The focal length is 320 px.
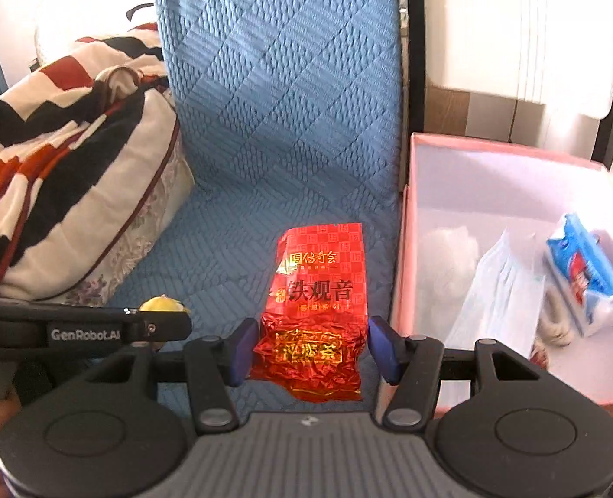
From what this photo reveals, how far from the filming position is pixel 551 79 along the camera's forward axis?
28.0cm

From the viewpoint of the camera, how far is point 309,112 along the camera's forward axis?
42.8 centimetres

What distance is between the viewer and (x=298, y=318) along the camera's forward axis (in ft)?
0.446

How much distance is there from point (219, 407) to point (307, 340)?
68mm

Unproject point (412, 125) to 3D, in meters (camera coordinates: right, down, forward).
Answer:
(0.138, -0.163, 0.385)

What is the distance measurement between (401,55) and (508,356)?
37.6cm

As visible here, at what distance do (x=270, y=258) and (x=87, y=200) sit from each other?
271 millimetres

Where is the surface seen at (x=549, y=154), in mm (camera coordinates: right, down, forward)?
(324, -127, 325)

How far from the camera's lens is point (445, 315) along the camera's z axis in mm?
272

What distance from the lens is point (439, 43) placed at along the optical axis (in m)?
0.307

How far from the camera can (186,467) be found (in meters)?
0.042

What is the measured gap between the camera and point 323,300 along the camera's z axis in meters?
0.144

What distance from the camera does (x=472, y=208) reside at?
1.387 ft

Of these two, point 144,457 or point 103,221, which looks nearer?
point 144,457

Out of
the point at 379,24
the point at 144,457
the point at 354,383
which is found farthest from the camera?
the point at 379,24

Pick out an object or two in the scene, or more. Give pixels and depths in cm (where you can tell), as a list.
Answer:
- plush toy (160, 304)
- folded patterned blanket (54, 161): 35.6 cm
- pink box (406, 257)
- blue tissue pack (587, 274): 25.5 cm
- red foil tea packet (316, 301): 14.5 cm

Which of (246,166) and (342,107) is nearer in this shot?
(342,107)

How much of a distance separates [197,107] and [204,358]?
0.488m
